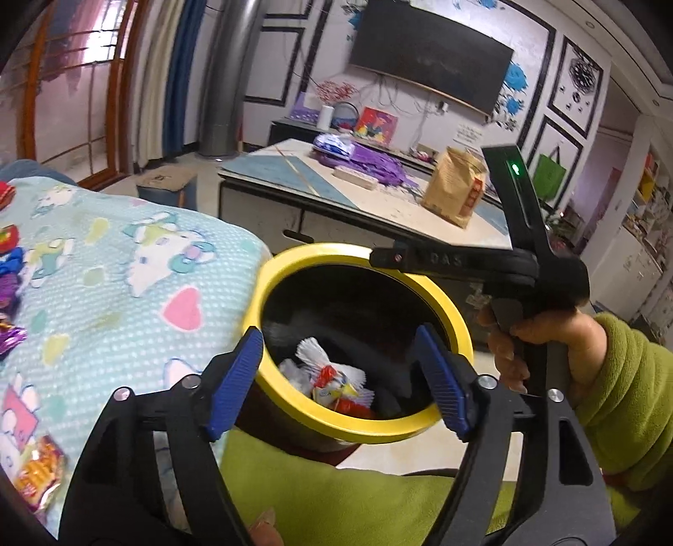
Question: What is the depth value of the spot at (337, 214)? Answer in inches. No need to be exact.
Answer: 29 in, roughly.

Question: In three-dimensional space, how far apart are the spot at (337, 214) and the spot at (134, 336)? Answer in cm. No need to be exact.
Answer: Best guess: 66 cm.

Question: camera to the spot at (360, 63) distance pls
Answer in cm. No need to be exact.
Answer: 158 cm.

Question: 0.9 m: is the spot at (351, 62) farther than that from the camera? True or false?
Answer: true

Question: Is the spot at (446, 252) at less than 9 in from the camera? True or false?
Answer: true

